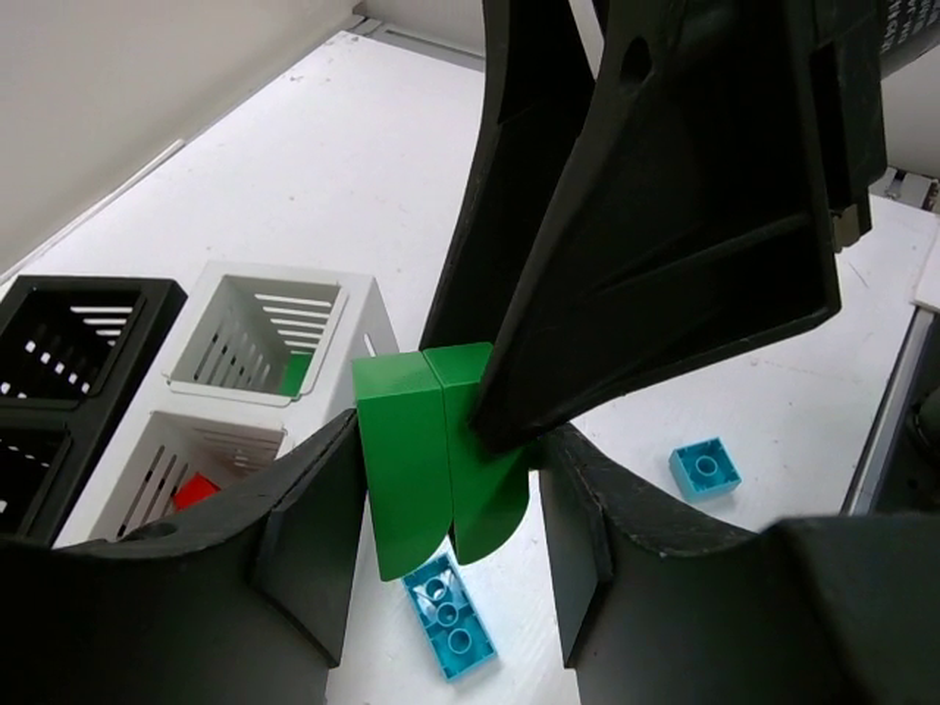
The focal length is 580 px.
### If a lamp at the camera lit two equally pale objects, which would get more light, the green brick seen at (400,397) or the small teal brick seen at (702,469)?
the green brick

### Would denying that the small teal brick seen at (702,469) is to the right of the green brick seen at (400,397) be a mistake?
yes

### The arm nudges the green brick seen at (400,397) directly toward the small teal brick seen at (702,469). In which image direction does the green brick seen at (400,397) move, left or right?
right

### If the camera fired its flash, would the small teal brick seen at (702,469) catch less of that light than the green brick seen at (400,397)?
yes

